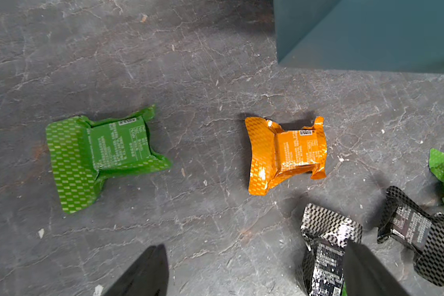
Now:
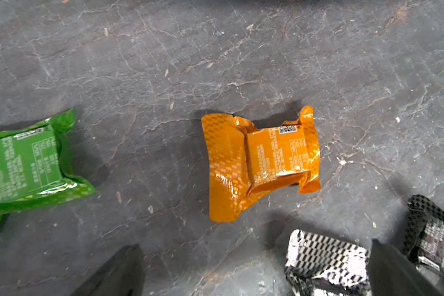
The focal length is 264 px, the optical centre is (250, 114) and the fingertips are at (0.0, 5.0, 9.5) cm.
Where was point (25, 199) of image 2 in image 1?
[123, 168]
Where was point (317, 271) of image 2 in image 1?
[321, 233]
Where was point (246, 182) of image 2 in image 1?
[275, 168]
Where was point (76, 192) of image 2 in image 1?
[156, 166]
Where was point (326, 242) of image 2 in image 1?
[329, 214]
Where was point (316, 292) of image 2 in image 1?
[320, 247]
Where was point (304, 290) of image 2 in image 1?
[312, 245]
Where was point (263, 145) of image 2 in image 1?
[288, 143]
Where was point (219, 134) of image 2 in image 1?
[257, 132]
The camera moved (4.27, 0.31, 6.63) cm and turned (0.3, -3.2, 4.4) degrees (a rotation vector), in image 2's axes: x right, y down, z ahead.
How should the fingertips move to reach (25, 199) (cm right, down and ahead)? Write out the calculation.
Same point in image 1: (123, 168)
Lens distortion: small
With the camera's turn undone = (123, 168) rotated by (-0.3, 3.2, -4.4) degrees = (145, 177)
Parallax in x = 145 - 25 = 120 px
Pixels from centre = 145 - 250 = -105 px
Depth = (focal length × move right - pixels from centre × move ahead) / parallax = (264 × 4.27 - (-105) × 6.63) / 120 = (1127.28 - (-696.15)) / 120 = 1823.43 / 120 = 15.2 cm
Right of the camera ≈ -13.0 cm
Down from the camera ≈ 4.6 cm
From the fingertips = (right, down, depth) - fingertips = (-13.0, 4.6, 15.2) - (0.0, 5.0, 9.5) = (-13.0, -0.4, 5.7) cm
Between the fingers? no
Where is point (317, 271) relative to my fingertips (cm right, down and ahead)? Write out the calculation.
Same point in image 1: (321, 233)
Lens distortion: small
With the camera's turn undone = (321, 233) rotated by (-0.3, 3.2, -4.4) degrees = (346, 230)
Parallax in y = 230 - 271 = -41 px
Pixels from centre = 230 - 114 = 116 px
Depth = (focal length × move down - pixels from centre × move ahead) / parallax = (264 × 0.31 - 116 × 6.63) / (-41) = (81.84 - 769.08) / (-41) = -687.24 / (-41) = 16.8 cm
Right of the camera ≈ 4.2 cm
Down from the camera ≈ 9.4 cm
From the fingertips = (right, down, depth) - fingertips = (4.2, 9.4, 16.8) - (0.0, 5.0, 9.5) = (4.2, 4.4, 7.3) cm
Between the fingers? no
